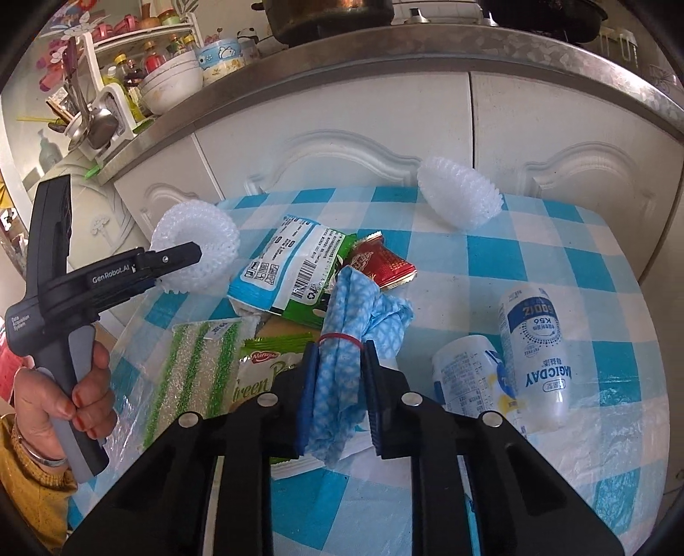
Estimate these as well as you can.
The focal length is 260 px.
| the spot at pixel <361, 281> camera depth | 5.5 inches |
| farther from viewpoint the spot at pixel <282, 242> vs the spot at pixel <183, 133> | The spot at pixel <183, 133> |
| the spot at pixel <561, 241> range from camera | 8.2 inches |
| farther from camera (the spot at pixel <324, 469> vs the spot at pixel <387, 175>) | The spot at pixel <387, 175> |
| the spot at pixel <458, 81> depth (from camera) | 8.1 inches |
| est. distance the spot at pixel <387, 175> to the spot at pixel <458, 81> | 6.3 inches |
